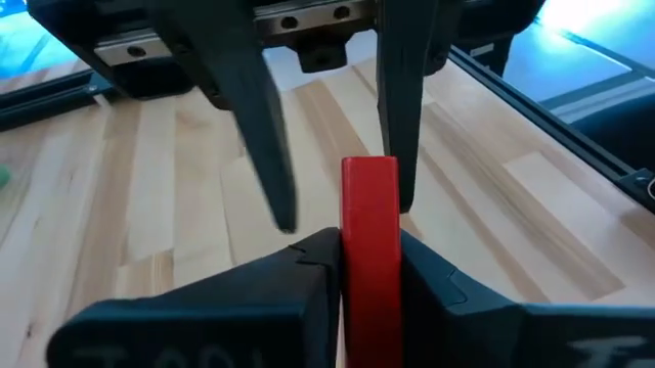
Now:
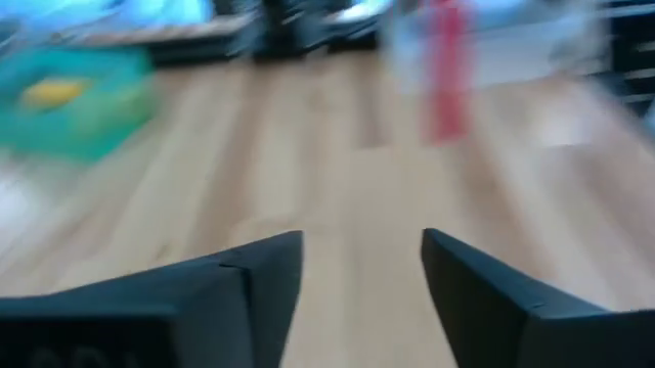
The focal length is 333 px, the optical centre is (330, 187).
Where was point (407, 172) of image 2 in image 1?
hidden
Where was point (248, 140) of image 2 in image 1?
[119, 180]
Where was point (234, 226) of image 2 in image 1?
[113, 274]
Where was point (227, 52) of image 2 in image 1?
[85, 93]
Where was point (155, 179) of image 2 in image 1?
[16, 250]
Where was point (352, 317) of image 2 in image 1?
hidden
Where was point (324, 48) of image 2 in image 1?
hidden
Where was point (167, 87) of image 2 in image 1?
[21, 145]
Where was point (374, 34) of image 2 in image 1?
hidden
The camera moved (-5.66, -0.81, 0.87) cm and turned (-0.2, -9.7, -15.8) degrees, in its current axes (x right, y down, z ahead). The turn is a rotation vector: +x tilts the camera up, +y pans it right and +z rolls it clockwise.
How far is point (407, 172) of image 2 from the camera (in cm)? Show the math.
Same point in image 1: hidden, so can't triangulate
Depth by eye: about 29.8 cm
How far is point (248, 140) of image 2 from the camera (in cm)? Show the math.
Same point in image 1: (119, 180)
Lens distortion: small
Corrected for the turn = (119, 180) rotated by (0.2, 9.7, 15.8) degrees = (199, 134)
Parallax in x = 199 - 248 = -49 px
Pixels from centre = 199 - 330 = -131 px
Depth = (focal length * move right - pixels from centre * move ahead) / parallax = (333 * (-5.66) - (-131) * 0.87) / (-49) = (-1884.78 - (-113.97)) / (-49) = -1770.81 / (-49) = 36.1 cm
